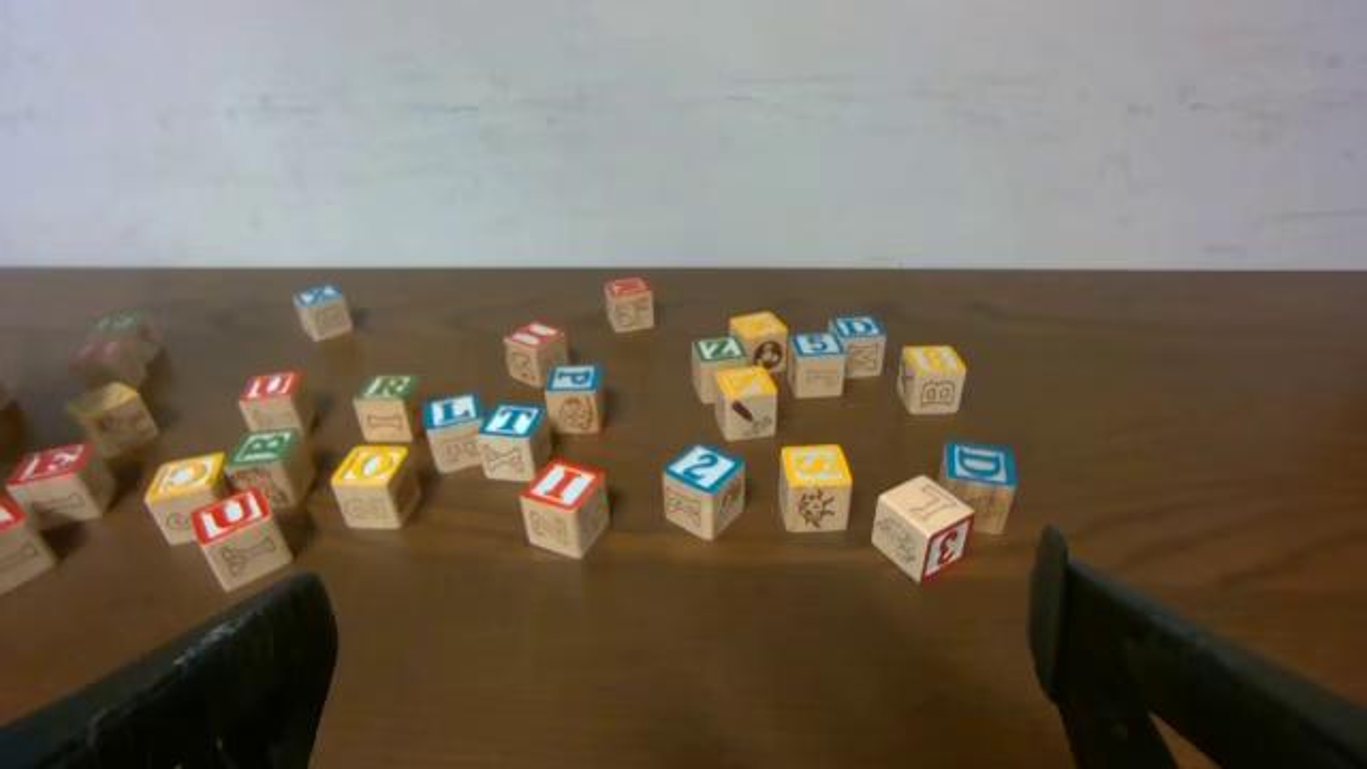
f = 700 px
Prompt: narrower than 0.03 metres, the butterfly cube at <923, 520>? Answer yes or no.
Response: No.

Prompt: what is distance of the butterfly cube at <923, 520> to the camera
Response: 0.296 metres.

